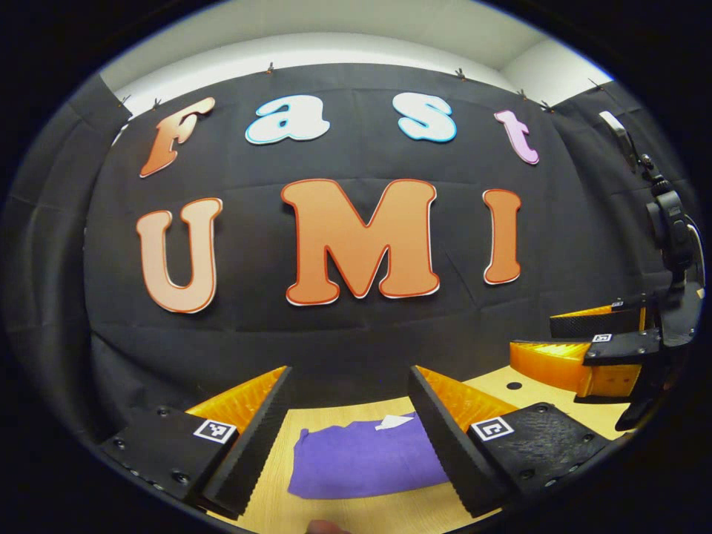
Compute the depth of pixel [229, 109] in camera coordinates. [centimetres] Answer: Its depth is about 53.3cm.
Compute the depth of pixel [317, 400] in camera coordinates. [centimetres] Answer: Its depth is about 56.7cm.
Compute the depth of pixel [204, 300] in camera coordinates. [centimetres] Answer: Its depth is about 50.9cm.
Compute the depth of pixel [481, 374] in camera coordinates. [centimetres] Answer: Its depth is about 63.7cm.
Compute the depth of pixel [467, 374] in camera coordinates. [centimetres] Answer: Its depth is about 62.3cm.
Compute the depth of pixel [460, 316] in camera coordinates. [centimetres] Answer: Its depth is about 60.5cm.
